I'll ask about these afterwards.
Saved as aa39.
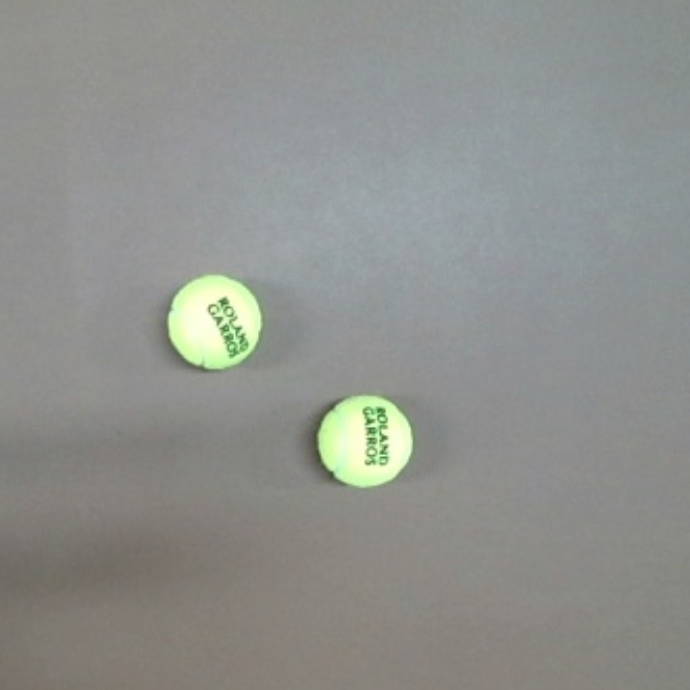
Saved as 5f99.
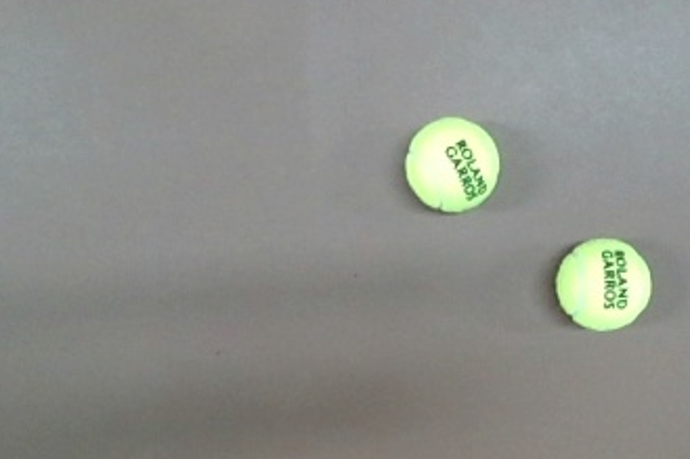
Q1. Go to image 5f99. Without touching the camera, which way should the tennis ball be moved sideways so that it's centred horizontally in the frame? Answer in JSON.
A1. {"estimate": "left"}

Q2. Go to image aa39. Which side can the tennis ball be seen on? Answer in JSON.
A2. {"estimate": "left"}

